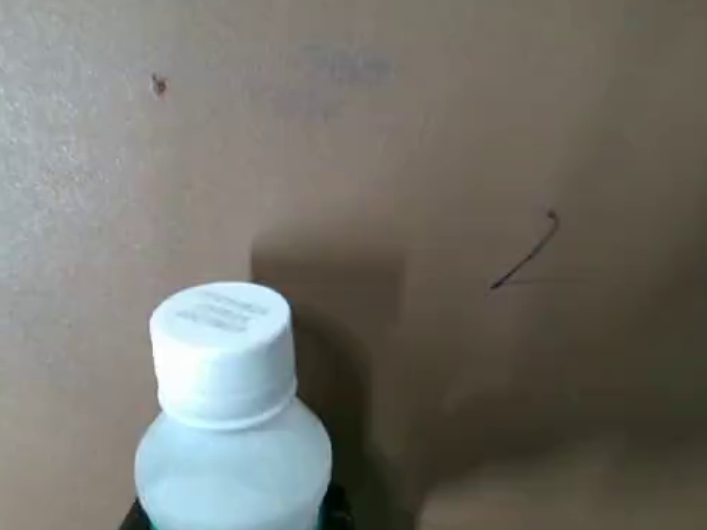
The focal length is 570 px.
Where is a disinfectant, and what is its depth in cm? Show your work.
Location: (234, 459)
Edge pixels: (136, 471), (329, 471)
Size in pixels = 329 - 136 = 193 px
Physical size ≈ 4.1 cm
Distance = focal length · physical size / size in pixels = 570 · 4.1 / 193 = 12.1 cm
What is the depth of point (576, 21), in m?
0.097
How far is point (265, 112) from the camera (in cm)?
11.5
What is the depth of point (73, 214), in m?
0.134
